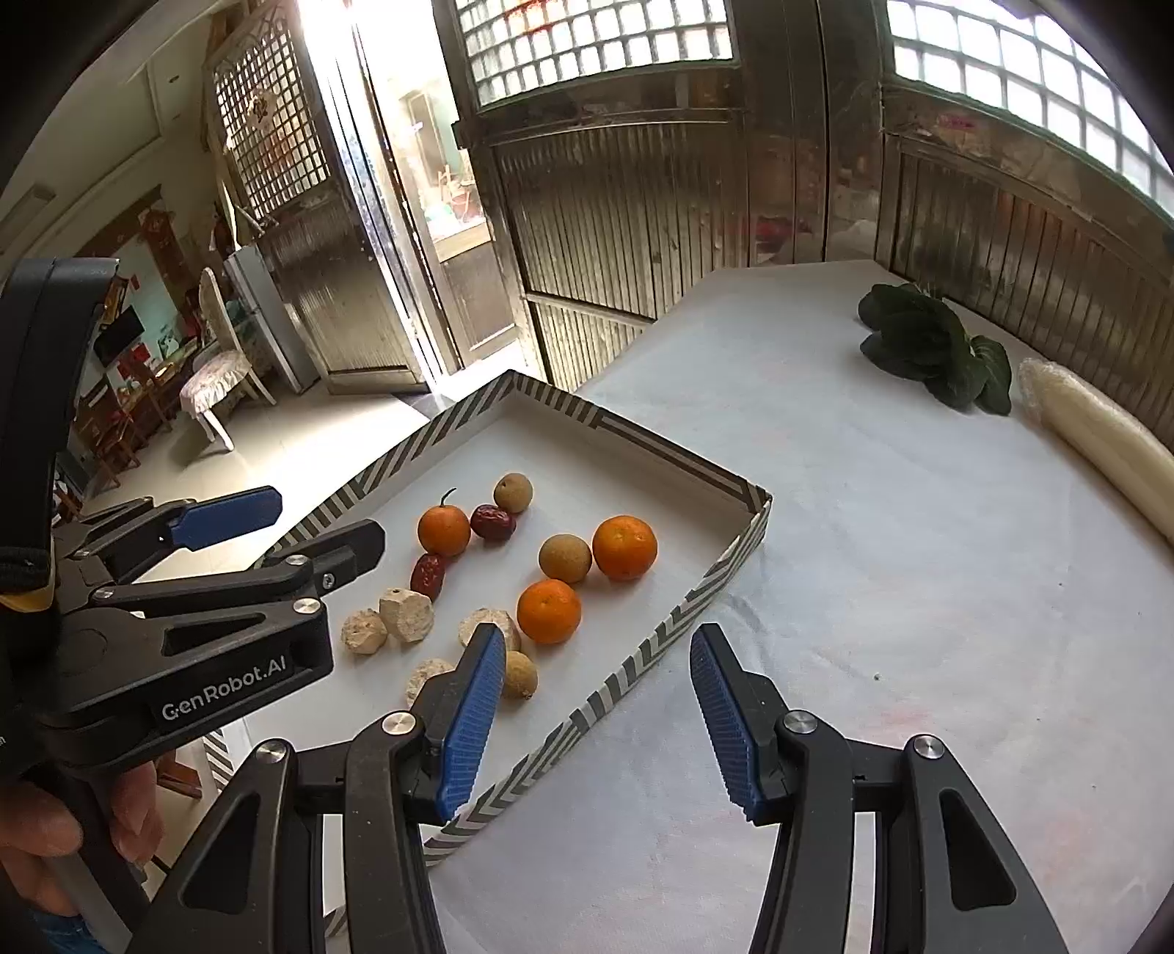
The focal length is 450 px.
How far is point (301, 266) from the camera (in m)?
1.54
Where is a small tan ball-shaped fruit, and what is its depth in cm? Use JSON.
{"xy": [519, 684], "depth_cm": 19.5}
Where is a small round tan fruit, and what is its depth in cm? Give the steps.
Pixel: (564, 558)
Edges: (540, 549), (591, 566)
Size in the image = √((591 − 540)² + (566 − 549)²) = 54 px
Physical size ≈ 2.8 cm
Depth = focal length × physical size ÷ size in the image = 450 × 2.8 ÷ 54 = 23.3 cm
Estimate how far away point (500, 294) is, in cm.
193.4
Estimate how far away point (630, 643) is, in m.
0.22
